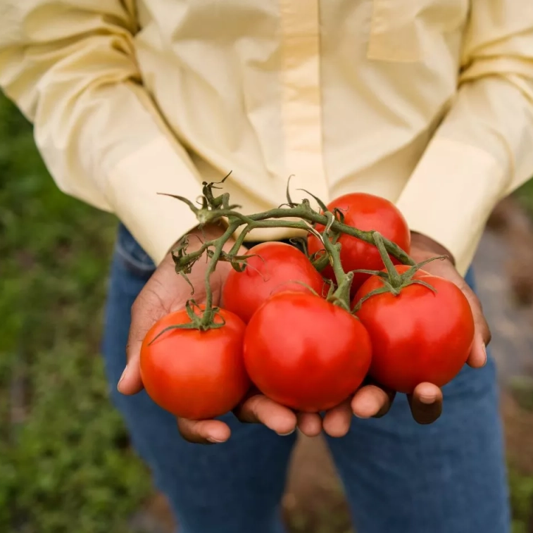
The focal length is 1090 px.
depth reading for the tomato vine at pixel (281, 220) (inches) = 28
estimated depth of the cluster of tomatoes at pixel (312, 328) (inches) = 25
proximity winner the tomato calyx at pixel (393, 275) vs the point at (456, 206) = tomato calyx at pixel (393, 275)
the tomato at pixel (416, 331) range from camera (inches) = 26
the point at (327, 158) z-depth (inches) = 31
lens-to-point at (407, 364) distance (inches) = 26
the cluster of tomatoes at pixel (312, 328) / the tomato vine at pixel (281, 220) distance (inches) = 4
